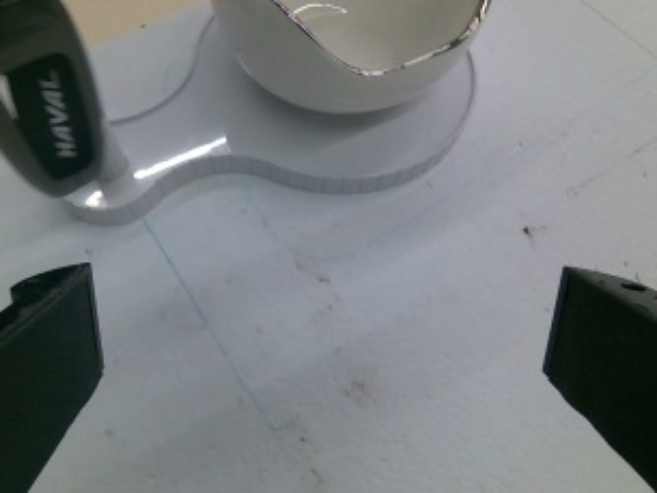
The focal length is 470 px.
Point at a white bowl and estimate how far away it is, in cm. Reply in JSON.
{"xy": [343, 74], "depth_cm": 20.3}
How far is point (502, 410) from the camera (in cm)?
21.2
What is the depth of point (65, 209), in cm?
24.9
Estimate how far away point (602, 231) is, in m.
0.252
